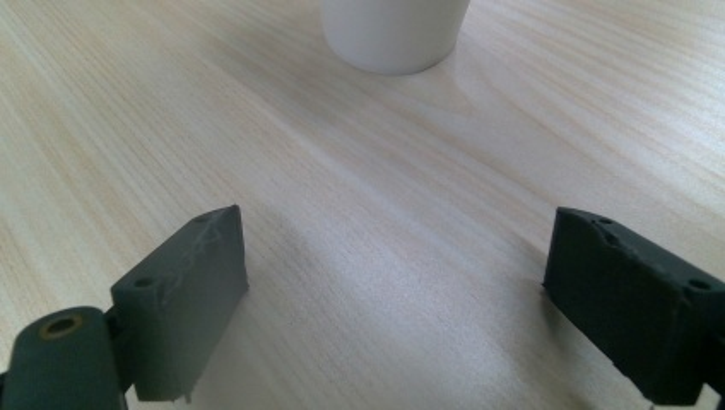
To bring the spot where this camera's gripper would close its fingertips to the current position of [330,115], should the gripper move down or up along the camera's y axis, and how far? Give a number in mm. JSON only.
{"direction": "up", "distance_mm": 38}

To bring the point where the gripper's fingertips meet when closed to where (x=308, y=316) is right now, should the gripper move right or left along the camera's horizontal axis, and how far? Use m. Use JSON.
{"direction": "left", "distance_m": 0.023}

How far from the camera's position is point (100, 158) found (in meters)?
0.125

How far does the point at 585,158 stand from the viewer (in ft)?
0.408

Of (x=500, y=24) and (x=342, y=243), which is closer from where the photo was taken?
(x=342, y=243)

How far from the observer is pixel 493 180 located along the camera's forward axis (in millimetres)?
120

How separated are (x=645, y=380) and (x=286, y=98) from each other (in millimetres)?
127

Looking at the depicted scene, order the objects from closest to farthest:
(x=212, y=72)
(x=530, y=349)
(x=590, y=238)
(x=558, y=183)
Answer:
(x=590, y=238), (x=530, y=349), (x=558, y=183), (x=212, y=72)

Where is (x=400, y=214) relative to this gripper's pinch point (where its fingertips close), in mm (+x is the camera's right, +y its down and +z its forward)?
(3, -4, 2)

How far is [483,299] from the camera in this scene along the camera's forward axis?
102 mm

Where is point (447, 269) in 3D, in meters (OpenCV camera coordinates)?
(0.024, 0.018, 0.106)

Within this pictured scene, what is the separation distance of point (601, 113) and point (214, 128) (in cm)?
13.8

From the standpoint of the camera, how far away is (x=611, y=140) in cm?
12.8

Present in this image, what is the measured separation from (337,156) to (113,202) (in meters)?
0.072

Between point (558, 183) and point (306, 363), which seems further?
point (558, 183)

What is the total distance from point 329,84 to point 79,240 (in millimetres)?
96

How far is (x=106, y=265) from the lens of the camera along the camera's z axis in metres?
0.106

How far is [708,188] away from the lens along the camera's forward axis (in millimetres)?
119

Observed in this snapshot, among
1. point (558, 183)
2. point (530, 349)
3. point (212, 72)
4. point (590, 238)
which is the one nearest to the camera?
point (590, 238)

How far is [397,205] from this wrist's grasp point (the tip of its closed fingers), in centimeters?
0.7

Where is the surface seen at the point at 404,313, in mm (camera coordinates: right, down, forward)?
(11, 29, 100)

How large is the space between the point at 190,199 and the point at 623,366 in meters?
0.118

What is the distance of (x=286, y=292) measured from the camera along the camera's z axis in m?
0.103

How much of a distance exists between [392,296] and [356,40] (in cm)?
9.0

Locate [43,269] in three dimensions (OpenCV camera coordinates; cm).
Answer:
(-9.1, 1.9, 10.6)

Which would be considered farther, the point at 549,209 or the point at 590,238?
the point at 549,209

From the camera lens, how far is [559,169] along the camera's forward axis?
0.122m
